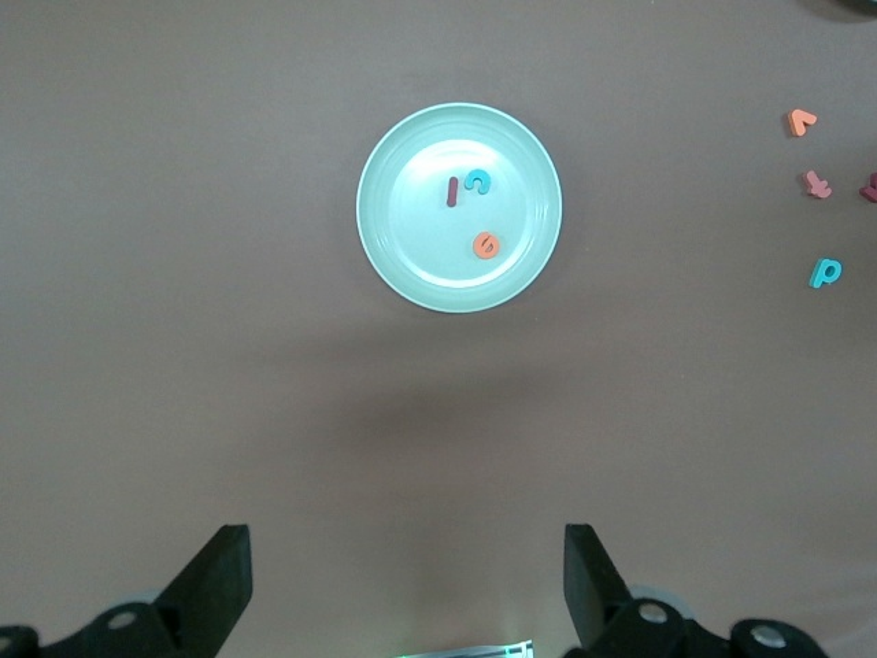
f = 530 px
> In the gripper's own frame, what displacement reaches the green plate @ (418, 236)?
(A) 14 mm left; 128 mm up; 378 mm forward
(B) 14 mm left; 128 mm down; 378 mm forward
A
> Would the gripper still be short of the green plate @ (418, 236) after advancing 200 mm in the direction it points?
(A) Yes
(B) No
A
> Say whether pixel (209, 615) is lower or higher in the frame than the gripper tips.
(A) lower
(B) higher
A
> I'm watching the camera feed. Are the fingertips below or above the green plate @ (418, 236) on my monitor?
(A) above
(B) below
B
